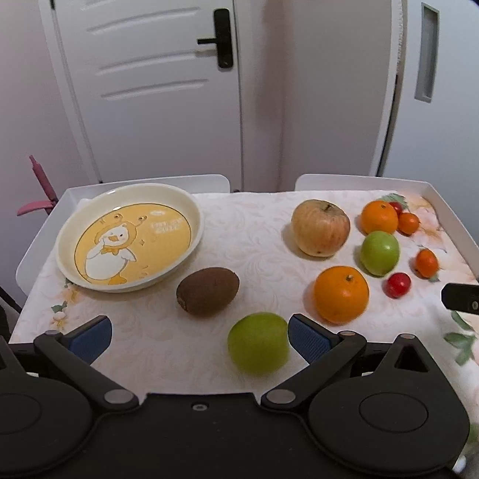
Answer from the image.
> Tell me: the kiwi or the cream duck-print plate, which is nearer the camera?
The kiwi, I think.
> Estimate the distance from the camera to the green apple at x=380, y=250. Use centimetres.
About 27.6 cm.
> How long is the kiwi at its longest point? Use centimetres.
About 6.8 cm.
